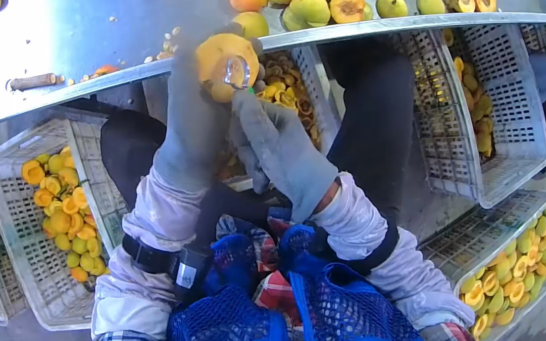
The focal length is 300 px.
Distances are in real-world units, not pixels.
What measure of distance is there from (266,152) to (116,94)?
76.6 cm

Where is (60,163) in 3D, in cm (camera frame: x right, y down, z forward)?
(-62.4, -0.4, 74.2)

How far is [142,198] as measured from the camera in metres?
0.292

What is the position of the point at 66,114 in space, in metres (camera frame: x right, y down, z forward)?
(-0.661, -0.169, 0.802)

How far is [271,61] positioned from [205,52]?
511 millimetres

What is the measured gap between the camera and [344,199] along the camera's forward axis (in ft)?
0.954

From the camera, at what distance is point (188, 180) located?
0.291 meters

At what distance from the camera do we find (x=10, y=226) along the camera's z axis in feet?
1.893

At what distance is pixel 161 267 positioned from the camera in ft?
1.024

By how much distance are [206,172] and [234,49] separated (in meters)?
0.125

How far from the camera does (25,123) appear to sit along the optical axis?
0.796 meters

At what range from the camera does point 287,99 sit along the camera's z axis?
689 millimetres

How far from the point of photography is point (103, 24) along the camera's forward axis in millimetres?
423

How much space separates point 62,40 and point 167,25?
0.704 ft

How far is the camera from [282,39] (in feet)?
1.270

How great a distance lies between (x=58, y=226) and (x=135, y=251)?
24.21 inches

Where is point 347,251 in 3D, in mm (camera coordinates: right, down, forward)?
(82, 87, 312)
